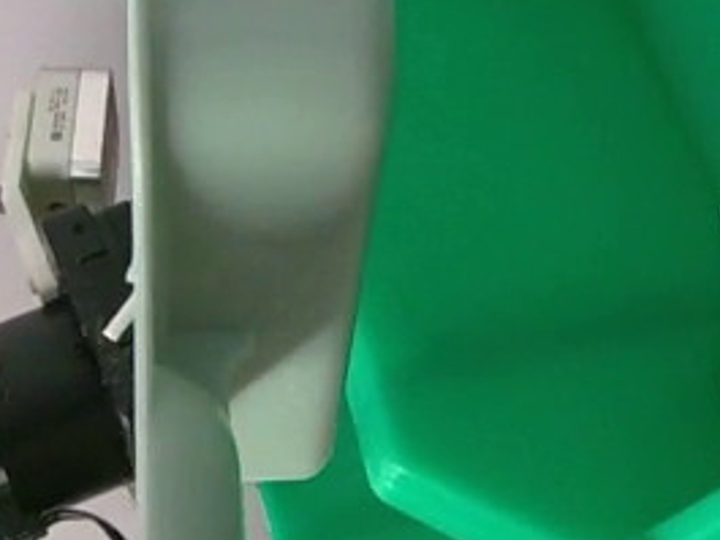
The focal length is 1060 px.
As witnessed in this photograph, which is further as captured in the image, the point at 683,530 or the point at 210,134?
the point at 683,530

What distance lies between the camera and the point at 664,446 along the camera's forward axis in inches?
7.24

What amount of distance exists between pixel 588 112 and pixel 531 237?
0.102 feet

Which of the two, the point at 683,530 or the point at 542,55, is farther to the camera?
the point at 542,55

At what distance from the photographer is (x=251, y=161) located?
0.095 meters

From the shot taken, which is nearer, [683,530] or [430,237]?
[683,530]

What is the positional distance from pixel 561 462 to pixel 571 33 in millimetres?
89

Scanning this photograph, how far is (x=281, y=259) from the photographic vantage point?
0.103m

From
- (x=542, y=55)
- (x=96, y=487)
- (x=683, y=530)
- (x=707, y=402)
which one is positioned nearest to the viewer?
(x=683, y=530)

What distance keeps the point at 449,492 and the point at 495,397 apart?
19mm

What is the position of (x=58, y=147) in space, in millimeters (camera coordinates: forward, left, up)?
(304, 89, 36)

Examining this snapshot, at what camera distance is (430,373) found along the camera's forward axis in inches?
7.11

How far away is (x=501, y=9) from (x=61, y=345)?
5.43 inches

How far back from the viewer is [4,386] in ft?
0.869

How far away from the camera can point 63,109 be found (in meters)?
0.312

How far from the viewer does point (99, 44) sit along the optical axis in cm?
68.2

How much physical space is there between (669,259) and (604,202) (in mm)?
15

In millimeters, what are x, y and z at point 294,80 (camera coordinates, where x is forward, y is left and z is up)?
(94, 6, 17)

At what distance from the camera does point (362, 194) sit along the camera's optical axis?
0.102 m

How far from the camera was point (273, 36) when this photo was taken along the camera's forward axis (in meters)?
0.093

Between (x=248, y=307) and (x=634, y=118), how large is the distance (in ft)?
0.422

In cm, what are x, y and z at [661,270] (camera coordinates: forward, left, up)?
(20.1, -5.3, 0.0)

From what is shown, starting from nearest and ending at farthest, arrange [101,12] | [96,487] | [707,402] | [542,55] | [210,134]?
[210,134] → [707,402] → [542,55] → [96,487] → [101,12]
